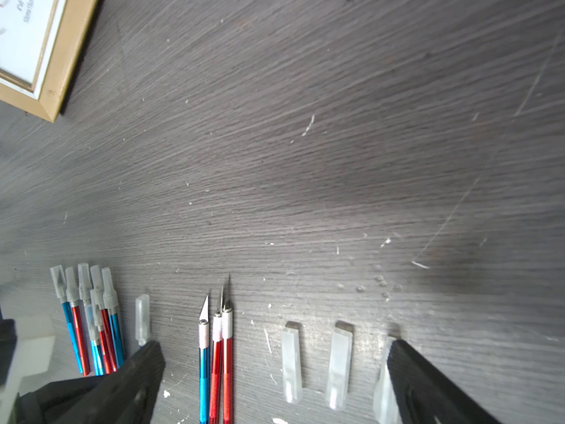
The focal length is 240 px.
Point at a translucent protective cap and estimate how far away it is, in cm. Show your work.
Position in the image: (290, 334)
Endpoints: (289, 327), (293, 403)
Span in pixels = √((293 - 289)² + (403 - 327)²) = 76 px
True span ≈ 5.2 cm
Distance = focal length × true span / span in pixels = 240 × 5.2 / 76 = 16.4 cm
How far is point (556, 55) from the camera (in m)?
0.09
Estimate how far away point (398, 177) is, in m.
0.12
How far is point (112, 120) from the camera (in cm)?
23.4
